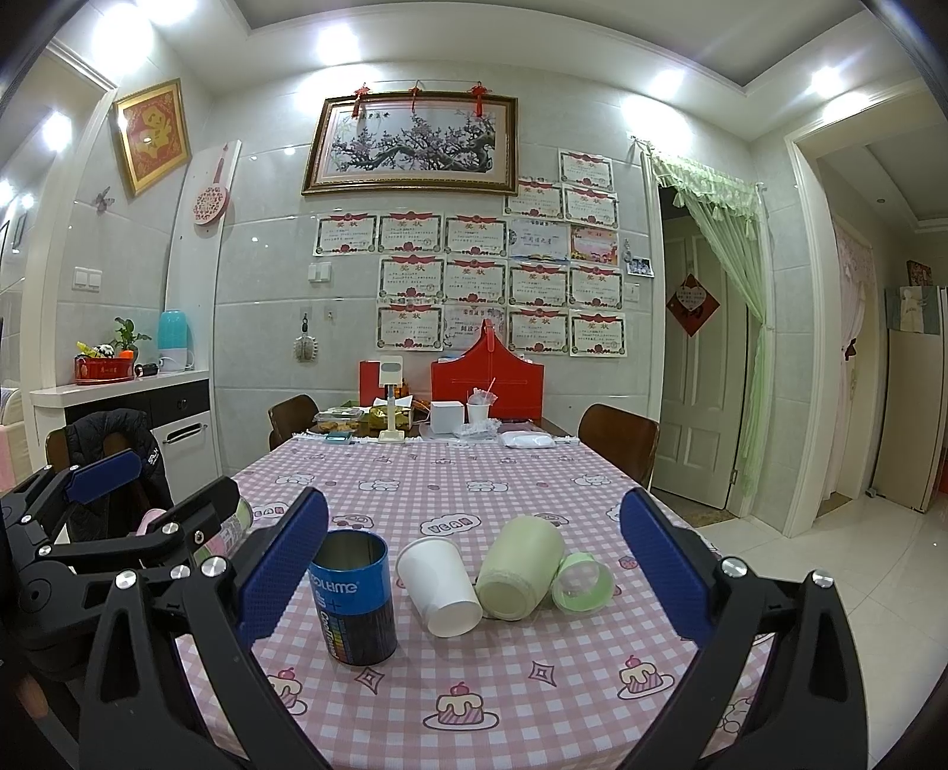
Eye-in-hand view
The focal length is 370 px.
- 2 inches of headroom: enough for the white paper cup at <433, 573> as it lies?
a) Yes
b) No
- b
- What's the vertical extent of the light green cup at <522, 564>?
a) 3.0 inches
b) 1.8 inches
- a
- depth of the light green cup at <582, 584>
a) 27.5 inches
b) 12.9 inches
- b
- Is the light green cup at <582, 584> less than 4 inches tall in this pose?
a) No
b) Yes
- b
